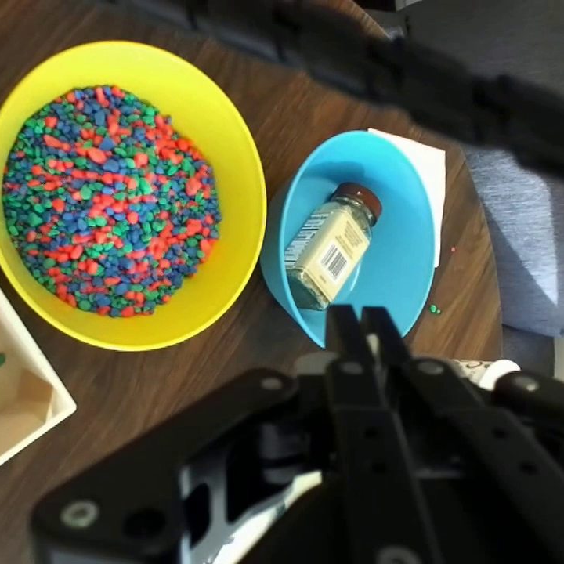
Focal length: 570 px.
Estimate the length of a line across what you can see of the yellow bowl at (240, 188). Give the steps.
True size ≈ 17.4 cm
Edge pixels: (108, 42), (139, 351)
Size in the image = √((139 − 108)² + (351 − 42)²) = 311 px
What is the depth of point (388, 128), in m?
0.551
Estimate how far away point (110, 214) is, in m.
0.333
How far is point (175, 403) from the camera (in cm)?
42.7
